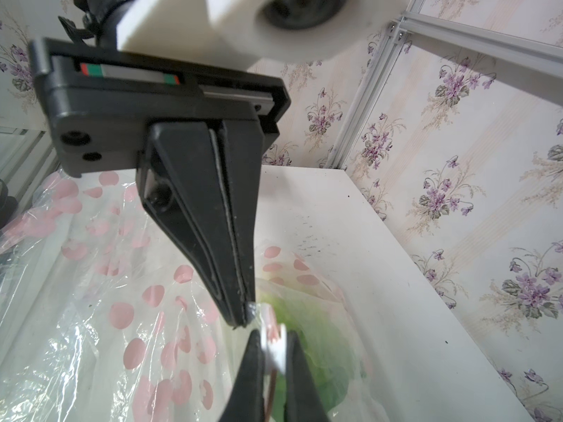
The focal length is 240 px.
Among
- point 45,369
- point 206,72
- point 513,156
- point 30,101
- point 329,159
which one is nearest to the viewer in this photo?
point 206,72

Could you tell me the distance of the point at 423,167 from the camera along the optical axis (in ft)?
1.848

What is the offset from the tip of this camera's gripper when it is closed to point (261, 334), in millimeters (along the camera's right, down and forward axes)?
(-5, -6, -6)

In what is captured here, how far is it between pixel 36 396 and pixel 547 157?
0.732 metres

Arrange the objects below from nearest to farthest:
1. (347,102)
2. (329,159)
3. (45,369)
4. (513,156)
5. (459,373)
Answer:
(45,369) < (459,373) < (513,156) < (347,102) < (329,159)

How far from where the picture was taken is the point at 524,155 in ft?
1.354

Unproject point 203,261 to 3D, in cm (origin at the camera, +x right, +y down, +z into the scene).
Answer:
(-3.8, 2.3, 11.3)

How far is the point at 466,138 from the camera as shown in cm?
48.8

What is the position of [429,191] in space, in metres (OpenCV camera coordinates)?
(0.335, -0.042, 0.552)

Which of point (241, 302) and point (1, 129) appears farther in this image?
point (1, 129)

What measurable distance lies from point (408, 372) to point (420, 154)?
16.86 inches

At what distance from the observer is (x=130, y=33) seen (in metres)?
0.078

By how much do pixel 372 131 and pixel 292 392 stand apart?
728 mm

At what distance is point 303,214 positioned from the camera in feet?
1.828

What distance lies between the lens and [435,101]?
0.538 meters

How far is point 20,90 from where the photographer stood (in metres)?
0.452

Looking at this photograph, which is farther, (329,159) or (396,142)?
(329,159)

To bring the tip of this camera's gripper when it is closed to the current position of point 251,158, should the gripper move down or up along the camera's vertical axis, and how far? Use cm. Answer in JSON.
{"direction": "up", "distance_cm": 7.1}

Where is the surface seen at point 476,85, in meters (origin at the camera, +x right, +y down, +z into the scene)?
(0.378, -0.227, 0.471)

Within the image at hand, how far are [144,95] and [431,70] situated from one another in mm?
657

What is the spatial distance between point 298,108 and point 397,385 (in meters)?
0.605

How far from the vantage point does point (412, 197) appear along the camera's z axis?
587 millimetres

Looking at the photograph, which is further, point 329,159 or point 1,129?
point 329,159

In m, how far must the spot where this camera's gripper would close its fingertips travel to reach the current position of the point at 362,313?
0.367

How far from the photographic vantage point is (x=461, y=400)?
0.357 meters

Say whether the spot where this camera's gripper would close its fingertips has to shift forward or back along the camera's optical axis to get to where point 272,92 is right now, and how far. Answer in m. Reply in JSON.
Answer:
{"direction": "forward", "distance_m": 0.024}

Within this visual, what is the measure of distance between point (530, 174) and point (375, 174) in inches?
12.35
